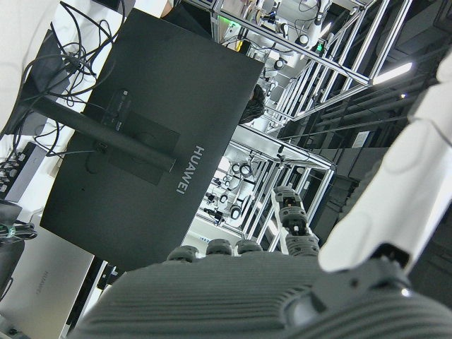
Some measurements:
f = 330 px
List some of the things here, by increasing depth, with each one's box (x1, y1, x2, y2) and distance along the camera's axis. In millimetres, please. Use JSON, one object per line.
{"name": "black Huawei monitor", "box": [41, 10, 263, 270], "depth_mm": 686}
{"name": "black cable", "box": [0, 222, 37, 243], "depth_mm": 719}
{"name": "silver Huawei laptop", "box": [0, 226, 93, 339], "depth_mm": 889}

